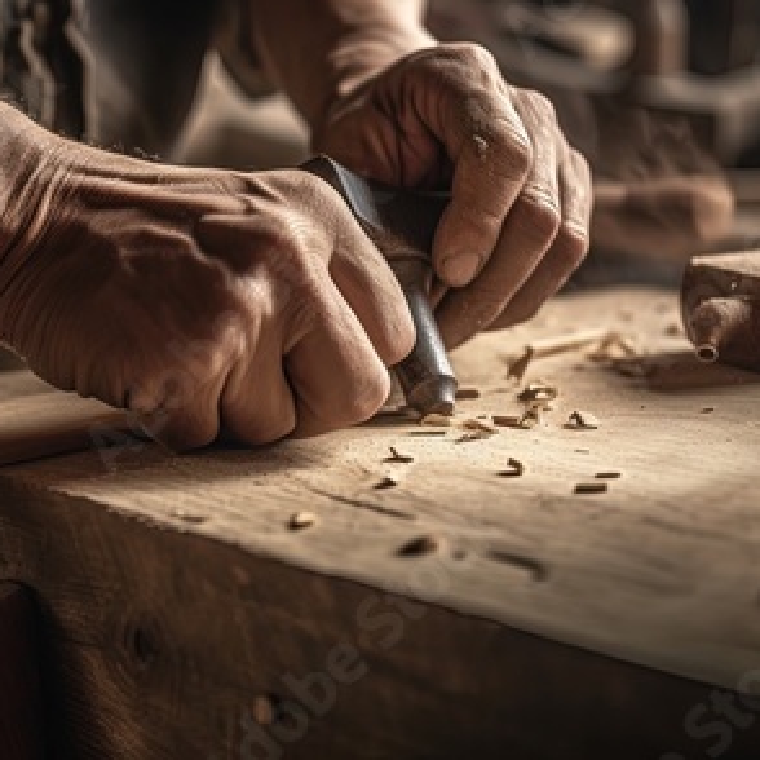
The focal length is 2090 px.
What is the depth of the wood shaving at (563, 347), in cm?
74.8
